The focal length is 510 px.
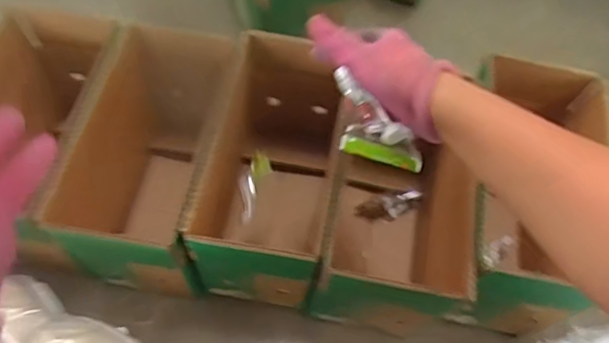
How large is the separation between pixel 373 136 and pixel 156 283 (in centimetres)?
34.3

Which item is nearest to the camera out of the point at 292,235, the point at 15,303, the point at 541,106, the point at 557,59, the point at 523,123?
the point at 523,123

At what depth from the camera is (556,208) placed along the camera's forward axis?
1.000 ft

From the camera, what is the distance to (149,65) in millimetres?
724

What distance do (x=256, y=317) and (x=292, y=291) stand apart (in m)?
0.11

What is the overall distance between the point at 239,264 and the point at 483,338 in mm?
349

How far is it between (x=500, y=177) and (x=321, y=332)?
0.40 meters

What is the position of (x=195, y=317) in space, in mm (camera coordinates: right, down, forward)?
(-148, 198, 694)

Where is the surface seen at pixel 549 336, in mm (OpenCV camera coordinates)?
(309, 208, 643)

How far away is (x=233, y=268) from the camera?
1.800 ft

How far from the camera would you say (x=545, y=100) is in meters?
0.64

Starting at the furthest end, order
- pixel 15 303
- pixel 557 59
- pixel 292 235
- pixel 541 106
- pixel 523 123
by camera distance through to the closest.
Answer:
pixel 557 59 > pixel 292 235 > pixel 541 106 > pixel 15 303 > pixel 523 123

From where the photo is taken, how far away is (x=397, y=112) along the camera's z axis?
0.40 m

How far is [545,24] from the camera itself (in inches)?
37.51

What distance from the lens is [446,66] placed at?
38.9 centimetres

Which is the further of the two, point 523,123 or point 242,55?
point 242,55

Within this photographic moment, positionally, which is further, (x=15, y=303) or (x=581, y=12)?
(x=581, y=12)

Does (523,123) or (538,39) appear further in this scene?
(538,39)

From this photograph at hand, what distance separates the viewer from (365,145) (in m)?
0.43

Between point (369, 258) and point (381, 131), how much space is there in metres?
0.33

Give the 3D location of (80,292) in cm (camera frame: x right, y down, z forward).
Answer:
(-31.4, 17.0, 71.6)

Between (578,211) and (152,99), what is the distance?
0.59m

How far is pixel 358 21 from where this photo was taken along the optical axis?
3.164 ft
